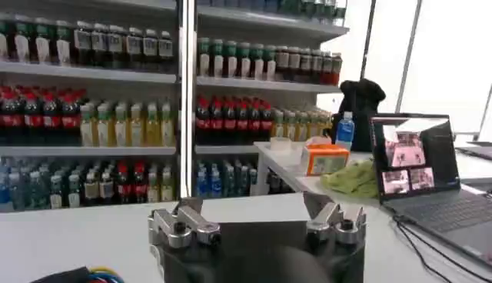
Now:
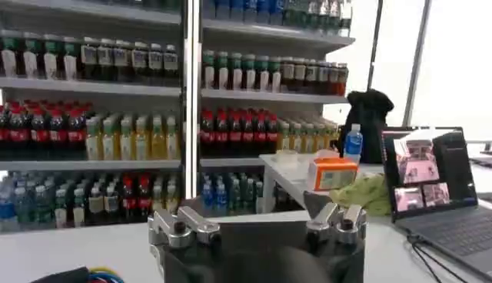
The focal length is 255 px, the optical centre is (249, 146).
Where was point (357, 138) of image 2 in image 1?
[348, 125]
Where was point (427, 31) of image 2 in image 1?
[421, 23]
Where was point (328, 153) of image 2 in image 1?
[321, 140]
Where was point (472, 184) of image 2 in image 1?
[456, 170]
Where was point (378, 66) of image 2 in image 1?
[371, 57]
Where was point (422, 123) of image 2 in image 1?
[412, 111]
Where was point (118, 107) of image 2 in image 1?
[111, 93]
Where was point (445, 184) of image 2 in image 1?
[430, 168]
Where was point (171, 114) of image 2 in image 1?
[166, 101]
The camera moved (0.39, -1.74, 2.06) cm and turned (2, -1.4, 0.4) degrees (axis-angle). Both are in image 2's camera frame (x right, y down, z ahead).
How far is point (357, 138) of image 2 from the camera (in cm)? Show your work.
Match in image 1: (348, 125)
Lens distortion: small
Corrected for the turn = (348, 125) rotated by (-2, 1.4, -0.4) degrees = (355, 133)
Parallax in y = 133 − 138 = -5 px, too small to triangulate
Estimated depth ≈ 96.9 cm
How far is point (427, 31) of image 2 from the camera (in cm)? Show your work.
Match in image 1: (421, 23)
Lens distortion: small
Corrected for the turn = (421, 23) rotated by (-2, 1.4, -0.4) degrees = (426, 31)
Parallax in x = 426 − 427 = -1 px, too small to triangulate
Estimated depth ≈ 221.2 cm
